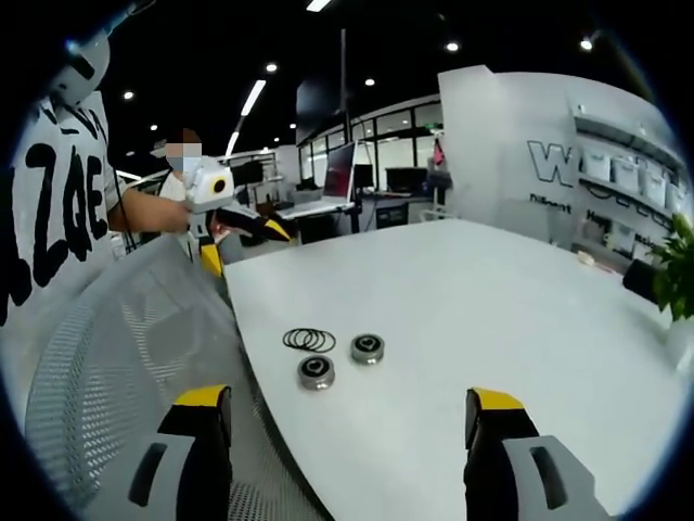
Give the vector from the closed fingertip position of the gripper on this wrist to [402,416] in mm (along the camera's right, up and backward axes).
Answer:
(46, -73, -59)

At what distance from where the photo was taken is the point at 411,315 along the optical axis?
333 millimetres

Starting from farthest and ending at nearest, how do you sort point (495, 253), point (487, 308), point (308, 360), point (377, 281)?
point (495, 253) → point (377, 281) → point (487, 308) → point (308, 360)

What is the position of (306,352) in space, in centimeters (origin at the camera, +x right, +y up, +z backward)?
(-5.5, -9.9, -27.7)

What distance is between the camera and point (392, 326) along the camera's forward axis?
0.31 meters

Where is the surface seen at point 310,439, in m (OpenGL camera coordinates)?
(-0.036, -0.149, -0.167)

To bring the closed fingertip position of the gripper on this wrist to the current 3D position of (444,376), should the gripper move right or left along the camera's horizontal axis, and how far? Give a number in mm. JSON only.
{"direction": "right", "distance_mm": 101}

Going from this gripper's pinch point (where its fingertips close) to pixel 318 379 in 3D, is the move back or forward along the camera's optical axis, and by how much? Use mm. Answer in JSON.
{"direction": "forward", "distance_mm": 96}

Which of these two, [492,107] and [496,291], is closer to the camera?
[496,291]

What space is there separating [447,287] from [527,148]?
168.3 cm

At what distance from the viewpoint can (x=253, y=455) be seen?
0.14 meters

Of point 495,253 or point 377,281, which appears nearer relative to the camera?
point 377,281

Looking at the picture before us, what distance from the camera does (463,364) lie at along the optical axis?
23.4cm

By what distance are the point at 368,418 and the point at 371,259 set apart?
0.40m

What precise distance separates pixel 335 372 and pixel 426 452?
13.4 centimetres

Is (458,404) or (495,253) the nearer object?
(458,404)

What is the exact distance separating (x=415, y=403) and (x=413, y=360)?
6.1cm

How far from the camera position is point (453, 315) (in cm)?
32.2

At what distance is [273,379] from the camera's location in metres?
0.23

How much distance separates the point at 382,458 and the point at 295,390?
0.387 feet

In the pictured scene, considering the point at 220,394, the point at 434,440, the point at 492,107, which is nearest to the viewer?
the point at 220,394

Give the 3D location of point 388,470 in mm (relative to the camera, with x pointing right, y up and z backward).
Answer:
(32, -160, -135)

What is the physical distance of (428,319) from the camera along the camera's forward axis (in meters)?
0.32

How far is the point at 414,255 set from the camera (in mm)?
554

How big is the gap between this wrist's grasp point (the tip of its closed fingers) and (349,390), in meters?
0.11

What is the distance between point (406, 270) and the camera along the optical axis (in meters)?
0.47

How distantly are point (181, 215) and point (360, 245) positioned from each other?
0.47 m
